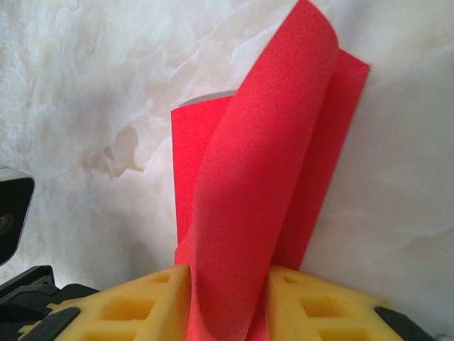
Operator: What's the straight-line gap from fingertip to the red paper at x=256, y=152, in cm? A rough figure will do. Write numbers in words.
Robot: five centimetres
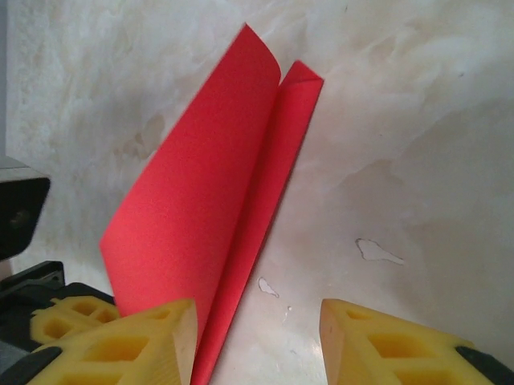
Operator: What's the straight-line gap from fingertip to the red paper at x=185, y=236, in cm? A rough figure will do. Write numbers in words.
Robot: four centimetres
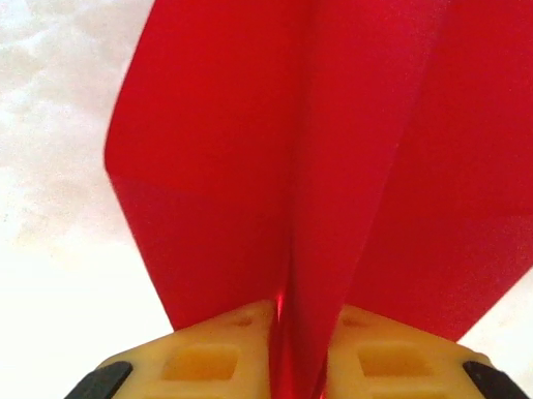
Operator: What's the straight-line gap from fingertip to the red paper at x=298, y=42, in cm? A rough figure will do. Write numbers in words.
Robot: six centimetres
